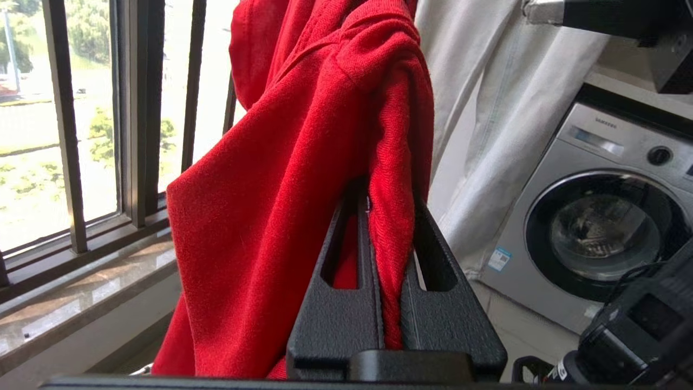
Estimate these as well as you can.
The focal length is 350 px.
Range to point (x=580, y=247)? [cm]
Approximately 121.8 cm.

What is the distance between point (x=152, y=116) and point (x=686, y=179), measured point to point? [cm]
Approximately 139.6 cm.

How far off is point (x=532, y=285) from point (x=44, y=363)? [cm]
Approximately 149.6 cm.

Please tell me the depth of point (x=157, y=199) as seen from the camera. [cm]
Approximately 88.5 cm.

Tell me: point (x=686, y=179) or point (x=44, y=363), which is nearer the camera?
Point (x=44, y=363).

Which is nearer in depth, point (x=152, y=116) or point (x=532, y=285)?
Point (x=152, y=116).

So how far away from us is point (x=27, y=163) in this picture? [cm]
Approximately 61.5 cm.

